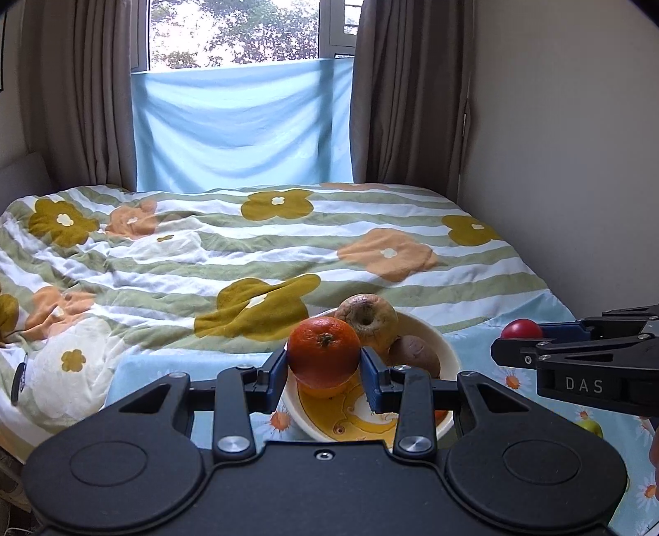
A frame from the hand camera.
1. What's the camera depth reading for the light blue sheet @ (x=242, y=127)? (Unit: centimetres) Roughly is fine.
Around 134 cm
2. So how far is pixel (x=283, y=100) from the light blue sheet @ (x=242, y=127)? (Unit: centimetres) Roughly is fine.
Around 23 cm
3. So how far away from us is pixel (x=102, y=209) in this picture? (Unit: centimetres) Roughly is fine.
Around 102 cm
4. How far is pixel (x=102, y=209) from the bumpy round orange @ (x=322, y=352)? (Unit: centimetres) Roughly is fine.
Around 134 cm
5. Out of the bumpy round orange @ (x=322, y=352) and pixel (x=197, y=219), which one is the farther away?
Pixel (x=197, y=219)
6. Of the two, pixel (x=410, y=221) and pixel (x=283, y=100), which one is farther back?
Pixel (x=283, y=100)
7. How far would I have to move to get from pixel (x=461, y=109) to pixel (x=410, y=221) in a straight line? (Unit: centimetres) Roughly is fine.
Around 69 cm
